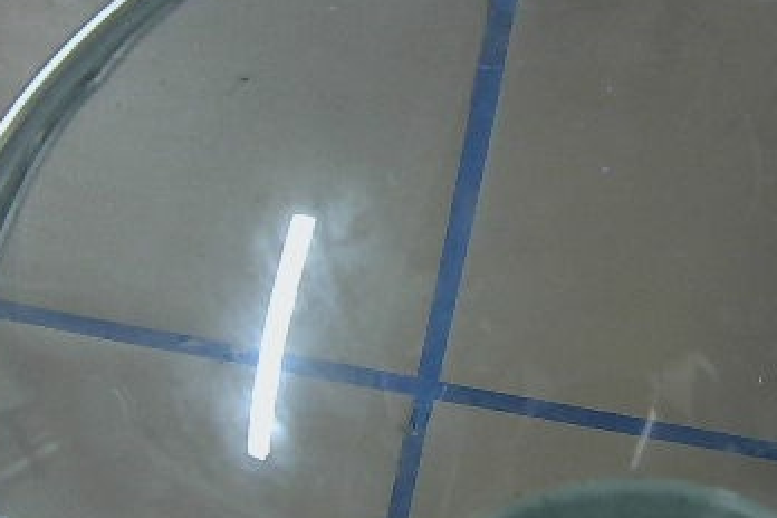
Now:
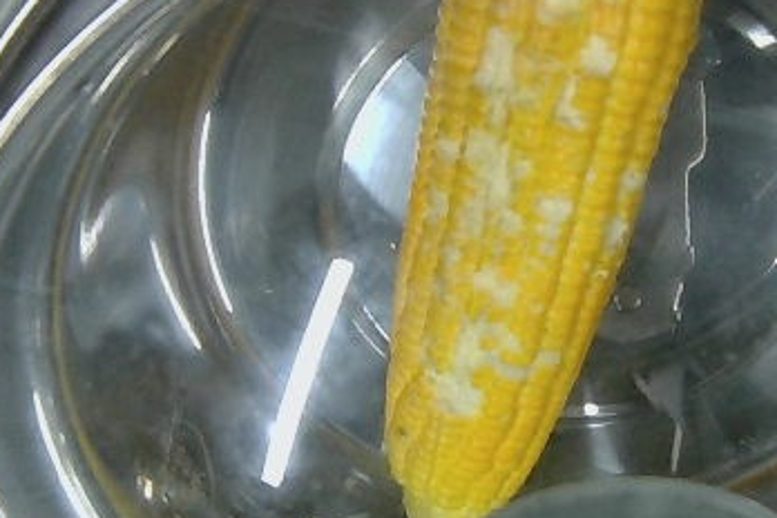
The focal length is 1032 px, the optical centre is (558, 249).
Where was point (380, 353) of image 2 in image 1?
out of view
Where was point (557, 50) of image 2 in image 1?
out of view
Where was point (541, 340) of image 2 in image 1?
out of view
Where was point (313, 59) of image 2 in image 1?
out of view
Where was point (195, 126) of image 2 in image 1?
out of view
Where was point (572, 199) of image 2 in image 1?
out of view
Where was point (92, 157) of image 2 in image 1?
out of view
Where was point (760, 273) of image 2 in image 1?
out of view
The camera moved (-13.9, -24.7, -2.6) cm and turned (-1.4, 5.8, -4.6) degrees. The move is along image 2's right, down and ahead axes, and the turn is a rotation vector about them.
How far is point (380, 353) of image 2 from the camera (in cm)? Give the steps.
Same point in image 1: out of view, so can't triangulate
Depth ≈ 28.7 cm
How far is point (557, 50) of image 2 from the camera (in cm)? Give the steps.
Same point in image 1: out of view, so can't triangulate
Depth ≈ 19.0 cm
